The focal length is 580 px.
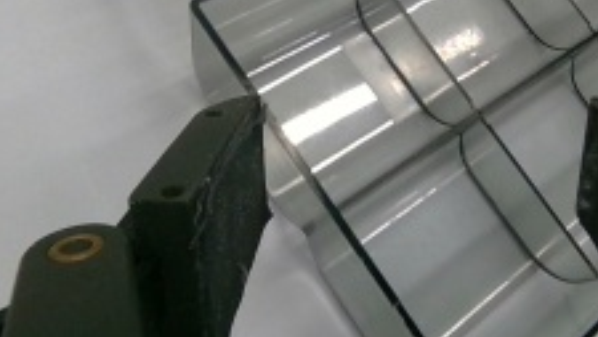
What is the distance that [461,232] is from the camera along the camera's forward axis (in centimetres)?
18.1

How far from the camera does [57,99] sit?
17.6 centimetres

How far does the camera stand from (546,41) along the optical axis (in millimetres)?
208

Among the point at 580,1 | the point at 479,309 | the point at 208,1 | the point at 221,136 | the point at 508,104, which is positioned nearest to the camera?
the point at 221,136

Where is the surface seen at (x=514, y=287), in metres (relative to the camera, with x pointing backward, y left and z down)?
(-0.179, -0.068, 0.038)

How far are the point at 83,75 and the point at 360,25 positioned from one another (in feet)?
0.293

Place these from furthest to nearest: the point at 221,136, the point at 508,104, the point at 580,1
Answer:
the point at 580,1
the point at 508,104
the point at 221,136

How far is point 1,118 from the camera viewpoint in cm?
17.2

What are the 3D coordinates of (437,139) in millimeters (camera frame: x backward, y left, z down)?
(-175, -43, -9)

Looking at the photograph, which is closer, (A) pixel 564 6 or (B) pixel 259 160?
(B) pixel 259 160

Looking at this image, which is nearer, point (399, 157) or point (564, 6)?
point (399, 157)

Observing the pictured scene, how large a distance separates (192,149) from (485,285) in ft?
0.411

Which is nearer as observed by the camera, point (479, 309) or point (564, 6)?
point (479, 309)

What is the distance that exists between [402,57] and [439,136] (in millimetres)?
36

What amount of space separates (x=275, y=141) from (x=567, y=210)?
0.112 metres

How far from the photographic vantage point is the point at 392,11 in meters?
0.199

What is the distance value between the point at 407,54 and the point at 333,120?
0.038 metres

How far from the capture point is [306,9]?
0.623 feet

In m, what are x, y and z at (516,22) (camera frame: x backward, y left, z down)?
(-0.208, -0.083, -0.055)

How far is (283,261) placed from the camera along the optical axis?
171mm

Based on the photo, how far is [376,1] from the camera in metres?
0.198

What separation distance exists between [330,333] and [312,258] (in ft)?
0.071

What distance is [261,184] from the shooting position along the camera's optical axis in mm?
99
